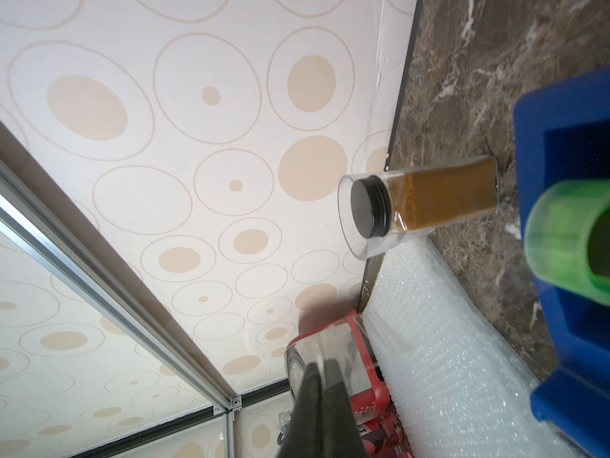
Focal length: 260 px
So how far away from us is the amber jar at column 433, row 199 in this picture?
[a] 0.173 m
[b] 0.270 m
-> a
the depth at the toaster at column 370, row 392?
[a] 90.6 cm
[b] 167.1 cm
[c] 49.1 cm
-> c
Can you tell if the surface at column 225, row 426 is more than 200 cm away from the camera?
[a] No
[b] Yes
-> a
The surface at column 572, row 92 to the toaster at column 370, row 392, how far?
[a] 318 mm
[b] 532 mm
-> b
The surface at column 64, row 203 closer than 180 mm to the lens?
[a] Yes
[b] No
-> b
